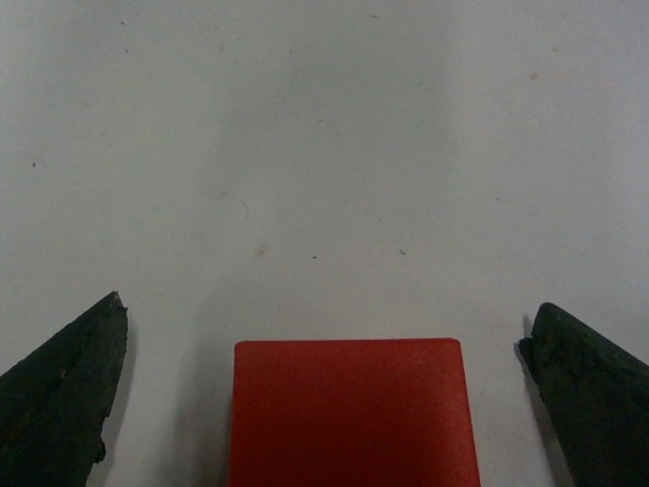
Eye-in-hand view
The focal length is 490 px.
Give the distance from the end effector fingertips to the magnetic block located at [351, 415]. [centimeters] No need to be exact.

3

